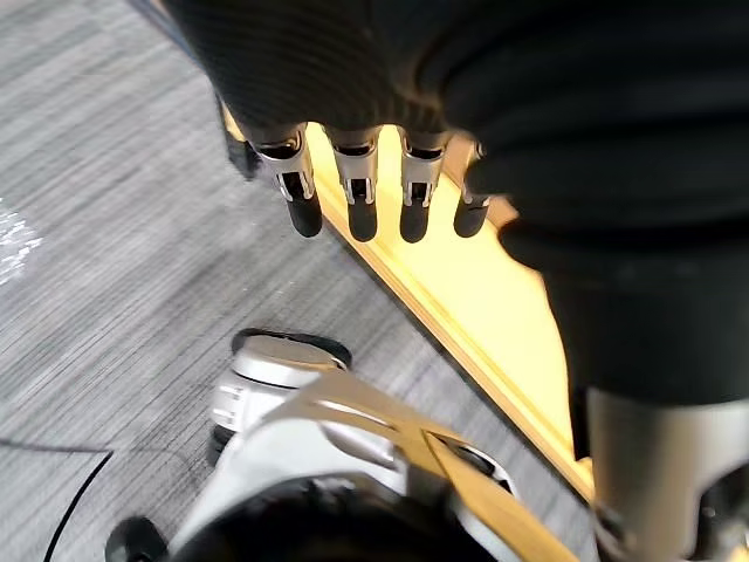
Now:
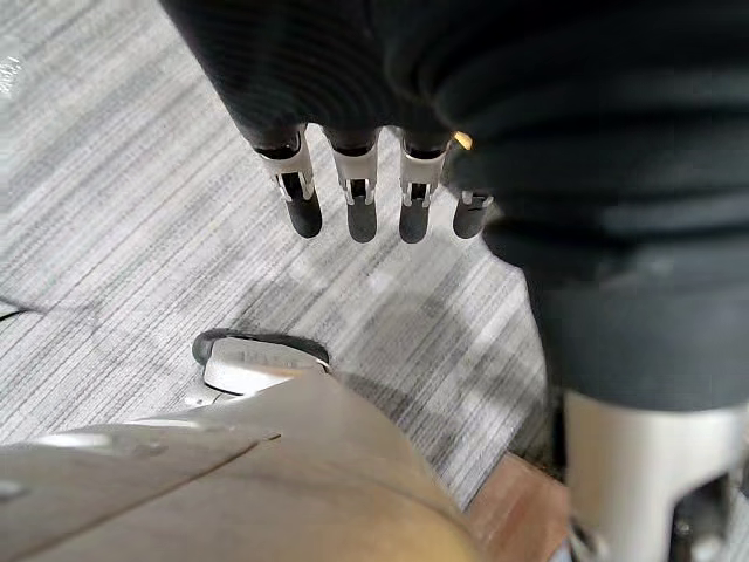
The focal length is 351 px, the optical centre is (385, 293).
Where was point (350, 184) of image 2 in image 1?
on the gripper
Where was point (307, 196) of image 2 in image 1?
on the gripper
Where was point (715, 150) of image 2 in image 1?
on the gripper
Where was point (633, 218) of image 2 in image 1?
on the gripper
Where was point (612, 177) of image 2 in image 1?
on the gripper
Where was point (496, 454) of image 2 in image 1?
out of view
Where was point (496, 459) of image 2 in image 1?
out of view
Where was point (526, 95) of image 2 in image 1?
on the gripper
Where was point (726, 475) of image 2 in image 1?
on the gripper
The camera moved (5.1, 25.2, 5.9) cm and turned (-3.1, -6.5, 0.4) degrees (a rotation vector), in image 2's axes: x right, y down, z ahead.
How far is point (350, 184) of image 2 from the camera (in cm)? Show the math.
Match in image 1: it moves with the camera, so can't triangulate
Depth by eye ≈ 16.3 cm
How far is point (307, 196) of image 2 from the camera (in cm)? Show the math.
Match in image 1: it moves with the camera, so can't triangulate
Depth by eye ≈ 15.8 cm
